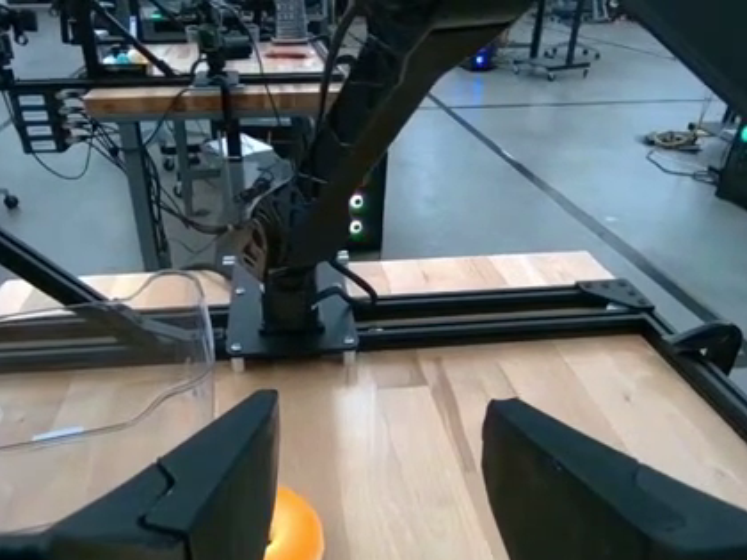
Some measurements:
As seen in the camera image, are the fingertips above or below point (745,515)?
above

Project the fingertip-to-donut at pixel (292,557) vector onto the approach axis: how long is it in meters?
0.182

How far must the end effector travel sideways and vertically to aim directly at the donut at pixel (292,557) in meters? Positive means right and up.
-0.035, -0.204

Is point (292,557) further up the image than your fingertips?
no

